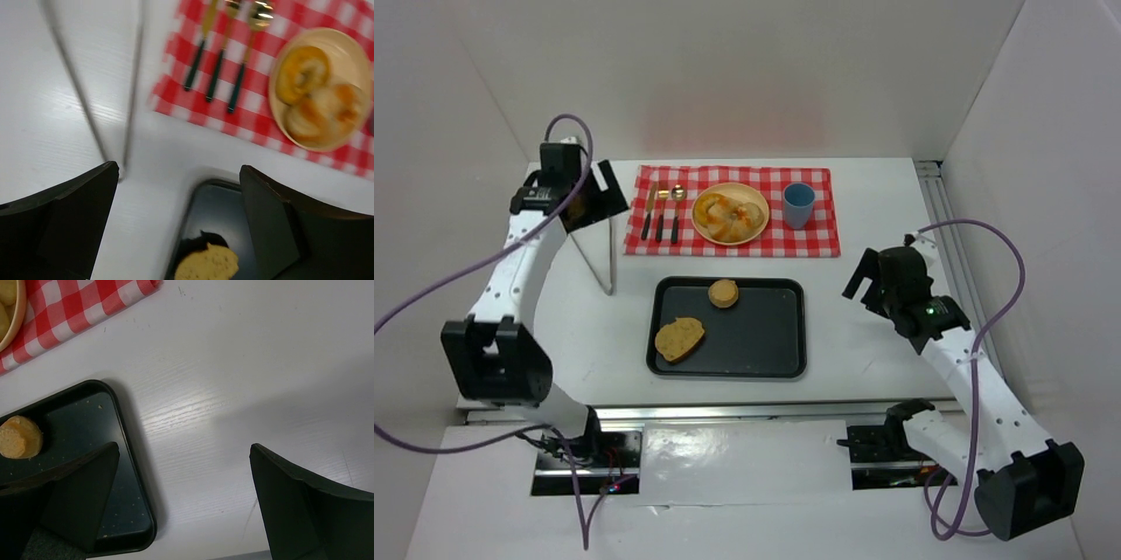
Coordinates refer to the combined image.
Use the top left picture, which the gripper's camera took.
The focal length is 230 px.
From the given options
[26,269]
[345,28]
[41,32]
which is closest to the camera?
[26,269]

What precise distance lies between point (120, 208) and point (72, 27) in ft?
0.866

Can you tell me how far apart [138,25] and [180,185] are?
0.810 ft

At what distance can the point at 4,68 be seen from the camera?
0.959 ft

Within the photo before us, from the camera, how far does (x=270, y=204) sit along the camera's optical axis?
3.72 inches

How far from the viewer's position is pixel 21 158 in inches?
12.15

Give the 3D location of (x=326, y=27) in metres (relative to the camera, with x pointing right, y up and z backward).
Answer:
(0.226, 0.186, -0.369)

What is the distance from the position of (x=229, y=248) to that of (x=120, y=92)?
31.7cm

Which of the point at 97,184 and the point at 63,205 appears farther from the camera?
the point at 97,184

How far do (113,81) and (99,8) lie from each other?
0.324 feet

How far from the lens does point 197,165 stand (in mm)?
370

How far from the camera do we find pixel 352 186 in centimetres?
45.1

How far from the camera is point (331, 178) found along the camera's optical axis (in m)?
0.436

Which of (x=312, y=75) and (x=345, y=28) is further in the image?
(x=345, y=28)

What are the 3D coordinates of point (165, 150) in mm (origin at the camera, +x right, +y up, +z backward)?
(-33, -12, -355)

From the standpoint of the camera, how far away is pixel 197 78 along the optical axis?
34.9 cm

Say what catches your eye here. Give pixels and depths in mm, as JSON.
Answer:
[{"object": "plate", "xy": [327, 88], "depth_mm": 324}, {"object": "slice", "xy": [208, 263], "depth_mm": 367}]

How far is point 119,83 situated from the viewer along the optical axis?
0.327m
